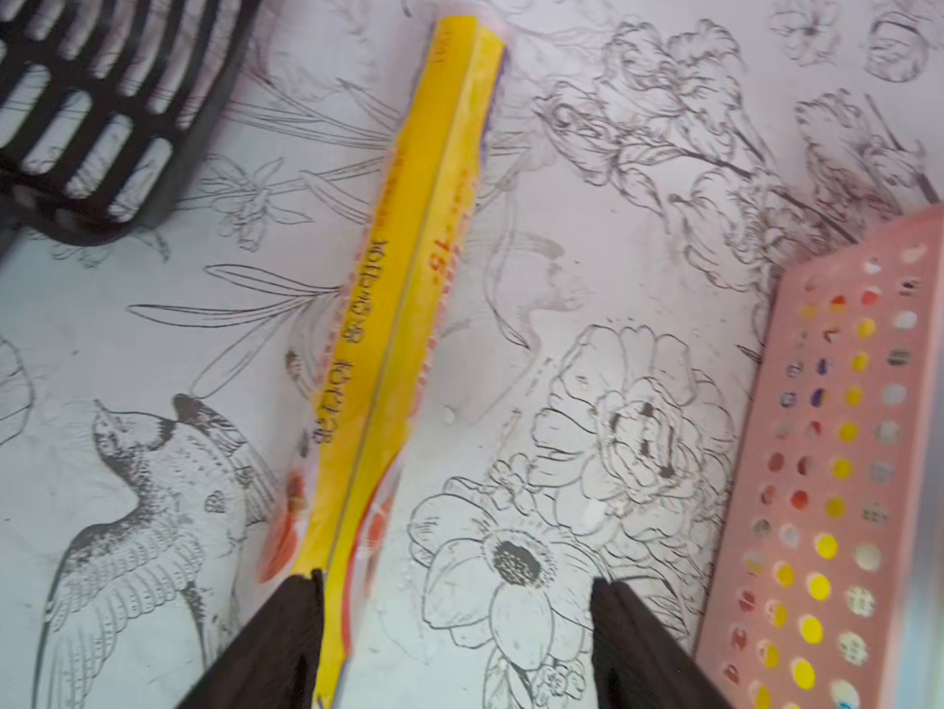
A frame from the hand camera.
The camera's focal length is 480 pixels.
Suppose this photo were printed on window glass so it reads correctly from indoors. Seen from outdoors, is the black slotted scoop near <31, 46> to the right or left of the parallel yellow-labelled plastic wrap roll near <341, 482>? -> Right.
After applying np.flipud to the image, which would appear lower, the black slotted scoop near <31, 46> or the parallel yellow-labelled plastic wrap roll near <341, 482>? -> The black slotted scoop.
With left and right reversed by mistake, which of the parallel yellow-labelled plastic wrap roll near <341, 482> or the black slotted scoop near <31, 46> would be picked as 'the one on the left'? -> The parallel yellow-labelled plastic wrap roll.
